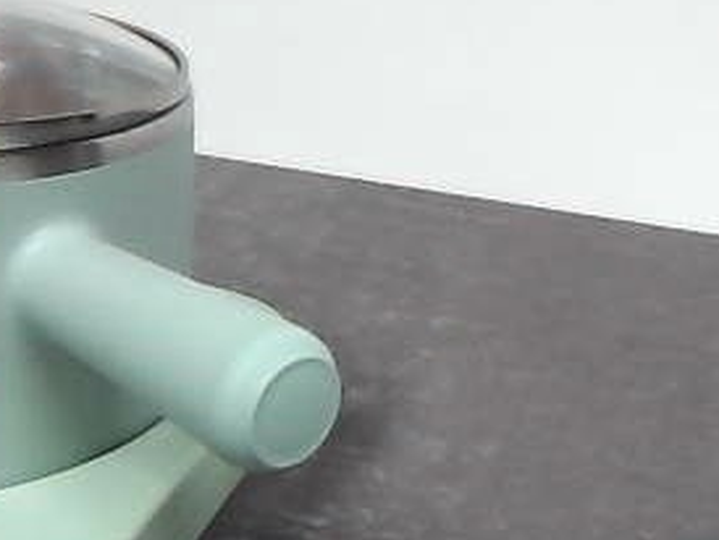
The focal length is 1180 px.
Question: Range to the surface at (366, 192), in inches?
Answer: 29.6

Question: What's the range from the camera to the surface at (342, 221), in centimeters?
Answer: 69.9

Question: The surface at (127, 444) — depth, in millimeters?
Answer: 338

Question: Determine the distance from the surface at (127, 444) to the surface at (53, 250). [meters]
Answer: 0.069

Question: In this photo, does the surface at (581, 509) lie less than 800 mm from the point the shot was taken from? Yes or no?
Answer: Yes

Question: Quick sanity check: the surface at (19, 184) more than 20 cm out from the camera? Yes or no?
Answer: Yes

